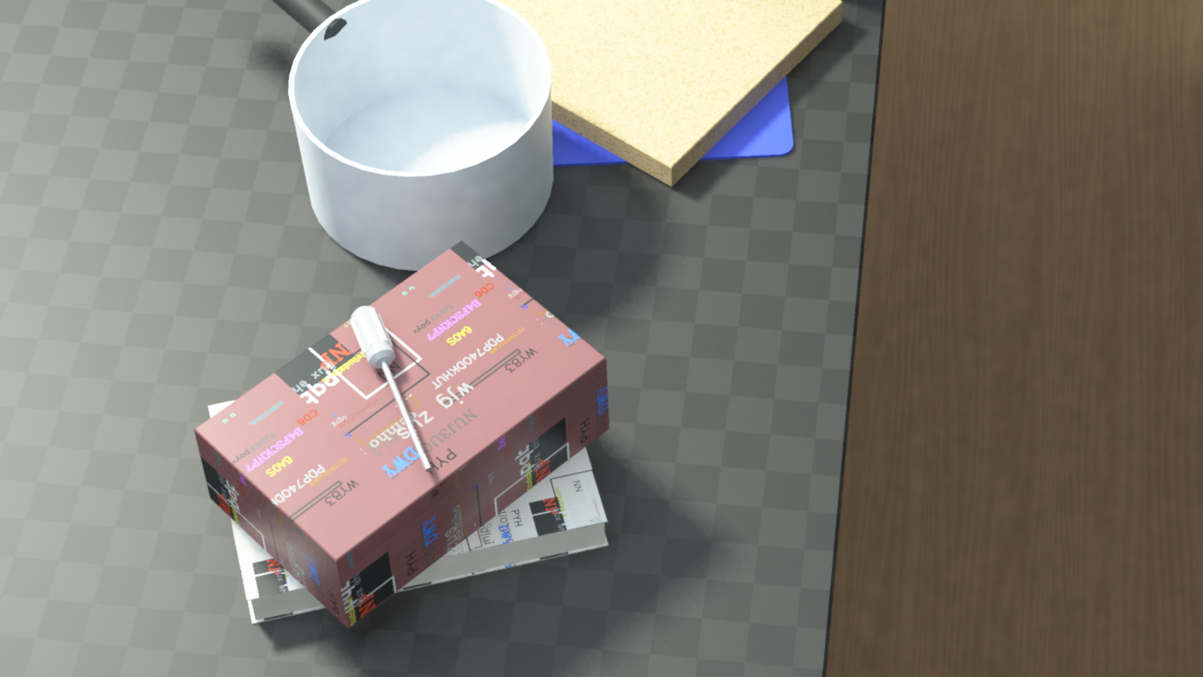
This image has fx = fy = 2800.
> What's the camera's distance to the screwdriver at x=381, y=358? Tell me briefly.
Looks like 1.65 m.
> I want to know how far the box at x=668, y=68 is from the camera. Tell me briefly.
Estimated at 1.92 m.
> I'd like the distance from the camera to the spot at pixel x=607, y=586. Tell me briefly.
Estimated at 1.68 m.
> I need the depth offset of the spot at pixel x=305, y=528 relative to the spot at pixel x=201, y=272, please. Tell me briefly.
I'd say -0.25 m.
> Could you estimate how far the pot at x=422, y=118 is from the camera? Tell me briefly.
Approximately 1.92 m.
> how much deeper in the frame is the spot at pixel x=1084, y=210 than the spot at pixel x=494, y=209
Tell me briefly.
Just about 0.97 m.
